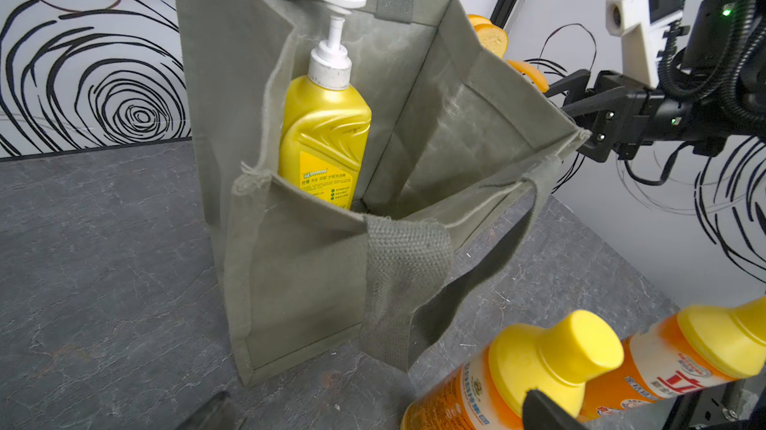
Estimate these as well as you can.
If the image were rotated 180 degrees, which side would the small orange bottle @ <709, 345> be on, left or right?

left

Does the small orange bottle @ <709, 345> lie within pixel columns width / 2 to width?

yes

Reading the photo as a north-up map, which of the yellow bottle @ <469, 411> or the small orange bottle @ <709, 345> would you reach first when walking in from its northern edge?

the small orange bottle

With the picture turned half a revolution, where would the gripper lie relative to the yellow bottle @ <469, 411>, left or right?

right

